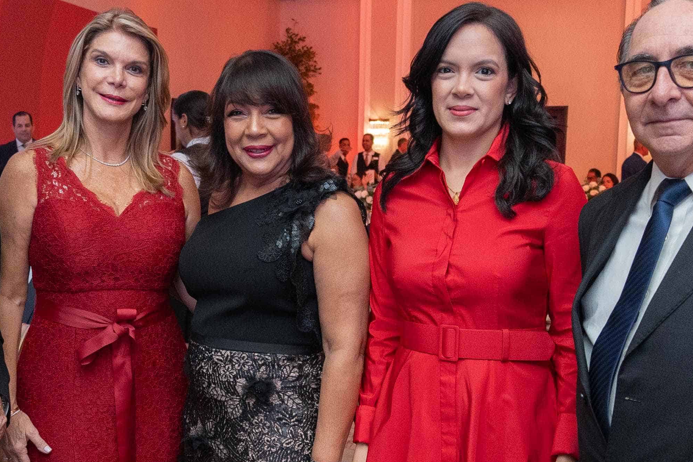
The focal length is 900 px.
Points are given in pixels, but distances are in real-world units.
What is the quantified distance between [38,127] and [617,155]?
982 centimetres

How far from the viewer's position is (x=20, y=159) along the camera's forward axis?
2.18m

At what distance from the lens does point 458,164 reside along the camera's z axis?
2054mm

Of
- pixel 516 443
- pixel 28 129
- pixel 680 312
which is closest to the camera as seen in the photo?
pixel 680 312

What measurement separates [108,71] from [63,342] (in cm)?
66

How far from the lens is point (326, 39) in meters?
16.9

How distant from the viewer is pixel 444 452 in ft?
6.27

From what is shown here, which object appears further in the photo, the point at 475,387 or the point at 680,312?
the point at 475,387

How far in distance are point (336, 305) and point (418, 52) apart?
59cm

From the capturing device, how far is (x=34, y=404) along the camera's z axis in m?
2.12

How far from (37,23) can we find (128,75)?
8.22 m

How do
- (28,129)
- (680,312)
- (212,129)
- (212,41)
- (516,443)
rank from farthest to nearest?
1. (212,41)
2. (28,129)
3. (212,129)
4. (516,443)
5. (680,312)

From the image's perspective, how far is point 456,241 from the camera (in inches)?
77.2

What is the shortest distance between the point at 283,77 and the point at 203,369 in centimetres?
72

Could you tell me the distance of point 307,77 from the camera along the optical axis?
55.6 ft

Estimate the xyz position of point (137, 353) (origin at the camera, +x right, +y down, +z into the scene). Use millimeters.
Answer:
(-513, 299, 2157)

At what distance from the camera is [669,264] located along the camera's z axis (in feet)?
4.77

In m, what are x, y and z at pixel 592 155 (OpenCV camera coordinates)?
(4.20, -1.27, 15.77)

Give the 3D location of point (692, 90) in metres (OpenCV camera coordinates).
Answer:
(0.54, -0.22, 1.44)

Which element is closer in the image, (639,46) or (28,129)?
(639,46)

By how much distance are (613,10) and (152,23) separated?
7575mm

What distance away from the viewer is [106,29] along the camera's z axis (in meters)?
2.18
